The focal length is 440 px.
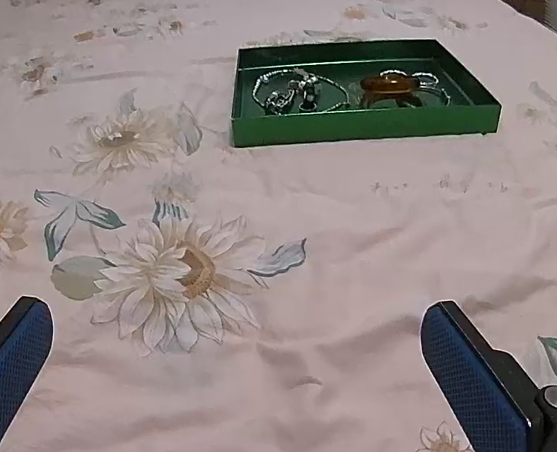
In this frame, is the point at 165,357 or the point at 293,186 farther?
the point at 293,186

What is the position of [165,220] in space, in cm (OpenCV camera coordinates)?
(-9.5, -0.4, 36.2)

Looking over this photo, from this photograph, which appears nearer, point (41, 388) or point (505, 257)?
point (41, 388)

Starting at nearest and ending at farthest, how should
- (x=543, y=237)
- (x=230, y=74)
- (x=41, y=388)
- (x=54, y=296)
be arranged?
1. (x=41, y=388)
2. (x=54, y=296)
3. (x=543, y=237)
4. (x=230, y=74)

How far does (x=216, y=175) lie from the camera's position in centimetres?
41.0

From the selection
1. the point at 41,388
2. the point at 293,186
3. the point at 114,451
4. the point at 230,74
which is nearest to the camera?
the point at 114,451

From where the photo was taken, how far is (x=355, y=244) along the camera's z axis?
0.336m

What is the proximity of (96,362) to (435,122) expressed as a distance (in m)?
0.391

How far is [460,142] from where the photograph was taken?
0.434 m

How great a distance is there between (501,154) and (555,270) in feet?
0.526

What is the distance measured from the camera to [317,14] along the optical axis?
79.7cm

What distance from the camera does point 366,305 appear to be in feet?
0.963

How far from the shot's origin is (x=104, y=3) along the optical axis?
1.036 metres

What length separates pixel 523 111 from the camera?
0.470m

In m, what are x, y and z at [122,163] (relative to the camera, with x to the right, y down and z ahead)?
(-0.162, -0.063, 0.429)

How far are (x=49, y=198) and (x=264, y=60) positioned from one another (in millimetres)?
367

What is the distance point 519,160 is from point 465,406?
15.35 inches

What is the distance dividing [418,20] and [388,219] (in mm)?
591

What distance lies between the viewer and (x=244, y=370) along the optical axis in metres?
0.263

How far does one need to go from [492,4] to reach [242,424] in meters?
1.077

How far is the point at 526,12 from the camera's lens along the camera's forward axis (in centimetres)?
147.2

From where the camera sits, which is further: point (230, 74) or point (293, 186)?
point (230, 74)

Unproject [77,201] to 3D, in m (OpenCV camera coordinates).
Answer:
(-0.190, -0.020, 0.382)
